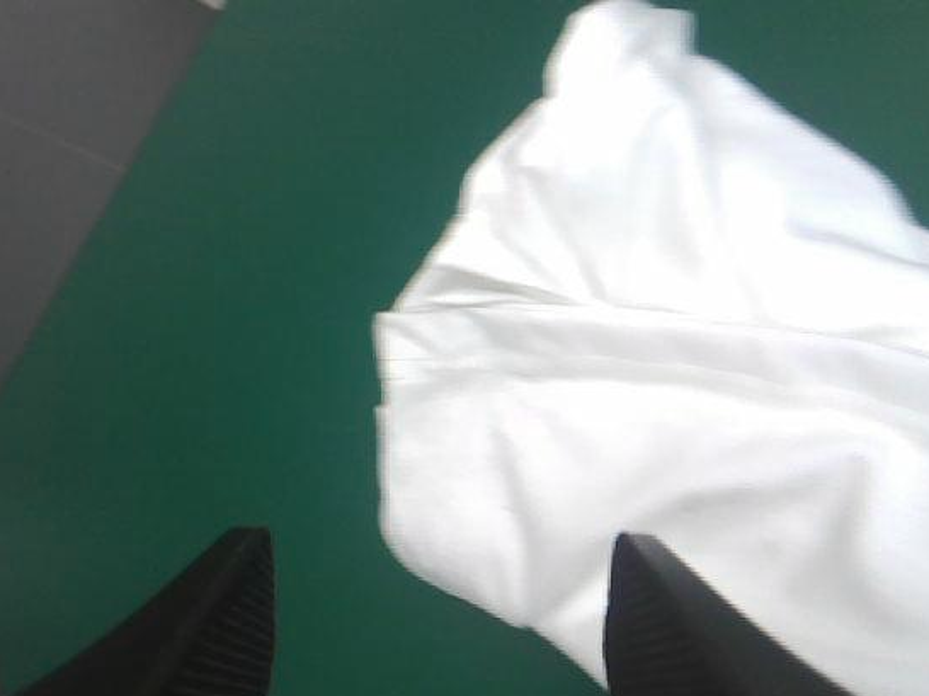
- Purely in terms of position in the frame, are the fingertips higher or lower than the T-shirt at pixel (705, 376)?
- lower
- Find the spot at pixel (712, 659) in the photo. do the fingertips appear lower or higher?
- higher
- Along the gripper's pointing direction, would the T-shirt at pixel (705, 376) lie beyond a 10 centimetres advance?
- yes
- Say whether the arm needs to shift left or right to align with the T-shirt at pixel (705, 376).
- right
